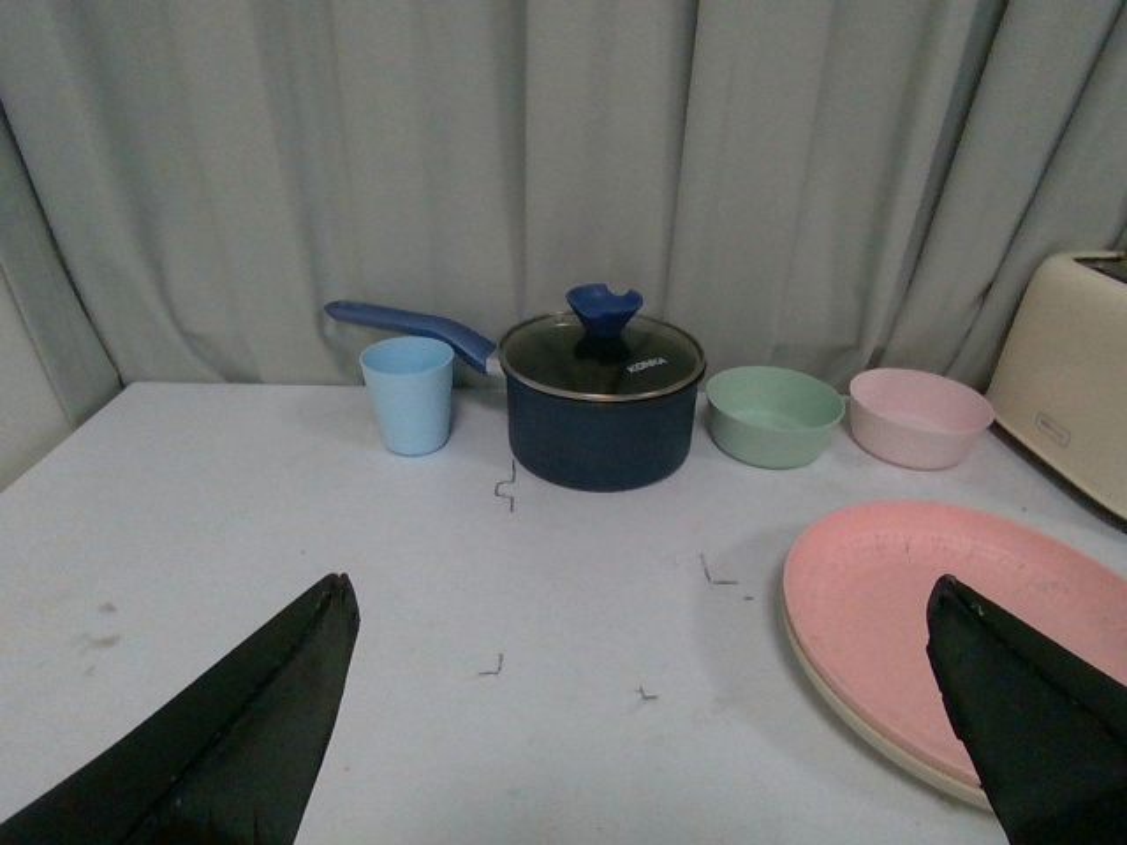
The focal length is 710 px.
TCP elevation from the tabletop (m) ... 0.254
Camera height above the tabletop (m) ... 0.324
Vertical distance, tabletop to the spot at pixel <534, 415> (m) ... 0.066
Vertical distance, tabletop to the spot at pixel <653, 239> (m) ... 0.167
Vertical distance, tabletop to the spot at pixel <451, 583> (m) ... 0.000
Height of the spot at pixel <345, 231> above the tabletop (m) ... 0.171
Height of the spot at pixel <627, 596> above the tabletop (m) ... 0.000
